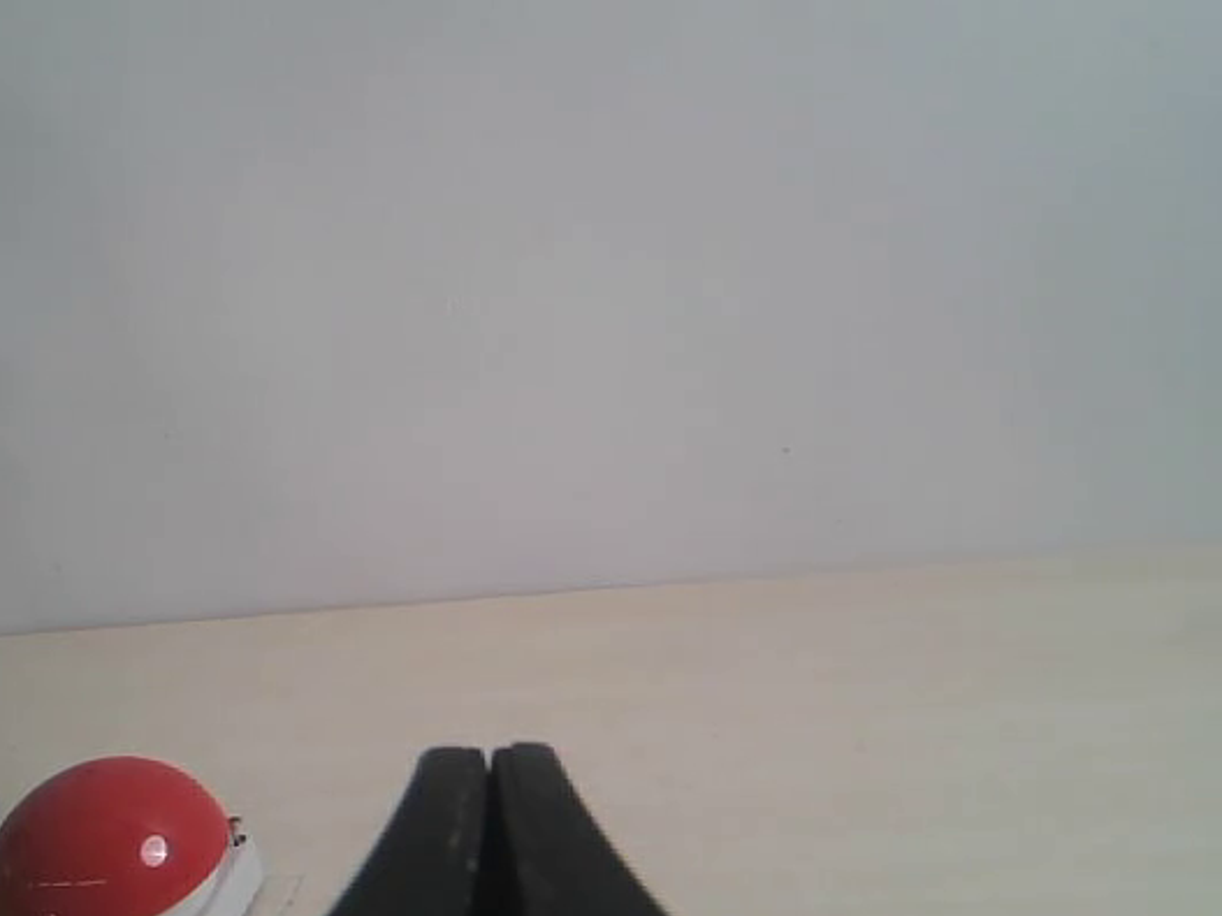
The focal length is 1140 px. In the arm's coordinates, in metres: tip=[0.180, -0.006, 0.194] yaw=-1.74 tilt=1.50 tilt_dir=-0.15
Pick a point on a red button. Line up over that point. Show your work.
Red button: at (112, 840)
Where the gripper would land: below the picture
Offset right in the picture ≈ -0.152 m
Offset up in the picture ≈ 0.231 m
Picture right, in the arm's axes = (cos(yaw), sin(yaw)) = (cos(-1.74), sin(-1.74)) = (-0.168, -0.986)
Picture up, in the arm's axes = (-sin(yaw), cos(yaw)) = (0.986, -0.168)
Move = offset right × picture right + offset up × picture up = -0.152 × (-0.168, -0.986) + 0.231 × (0.986, -0.168) = (0.253, 0.111) m
Target = tip + move = (0.180, -0.006) + (0.253, 0.111) = (0.433, 0.105) m
Distance to move = √(0.253² + 0.111²) = 0.276 m
Lined up before moving (within 0.02 m)? 0.276 ≥ 0.02, so no
